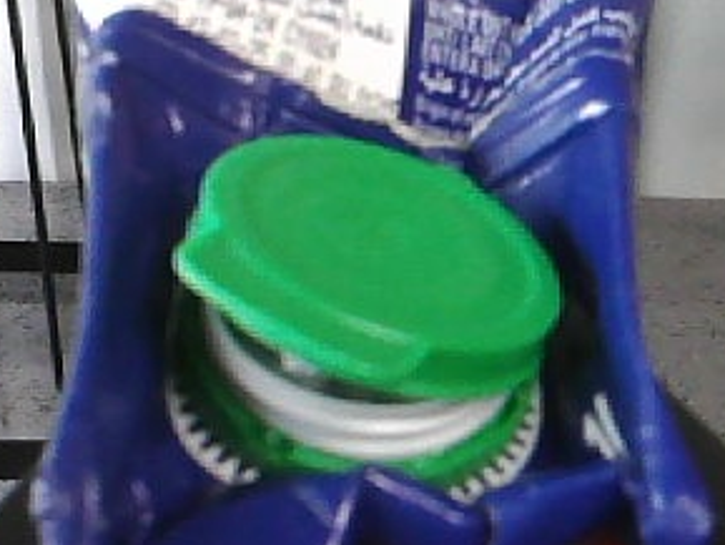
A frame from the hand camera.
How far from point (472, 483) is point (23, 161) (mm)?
roughly 502 millimetres
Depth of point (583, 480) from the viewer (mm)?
Around 88 millimetres.
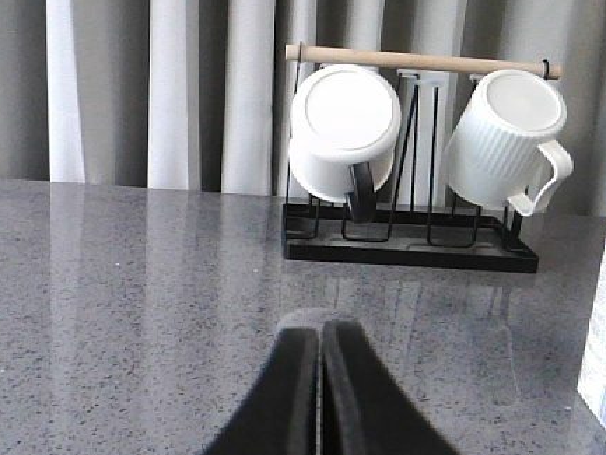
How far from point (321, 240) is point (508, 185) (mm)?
roughly 175 millimetres
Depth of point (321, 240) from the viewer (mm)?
Around 635 millimetres.
